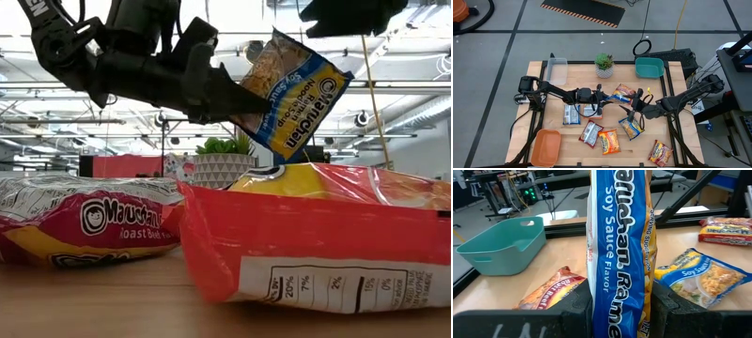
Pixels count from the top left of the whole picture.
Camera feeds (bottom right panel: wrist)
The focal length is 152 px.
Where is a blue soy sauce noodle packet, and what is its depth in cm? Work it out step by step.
Position in the image: (620, 249)
Endpoints: (586, 254), (656, 254)
Size in the image = 656 - 586 = 70 px
Actual size ~ 3.3 cm
Depth = focal length * actual size / size in the image = 152 * 3.3 / 70 = 7.2 cm
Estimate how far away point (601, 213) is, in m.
0.070
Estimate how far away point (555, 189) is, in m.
0.825
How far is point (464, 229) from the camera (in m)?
3.118
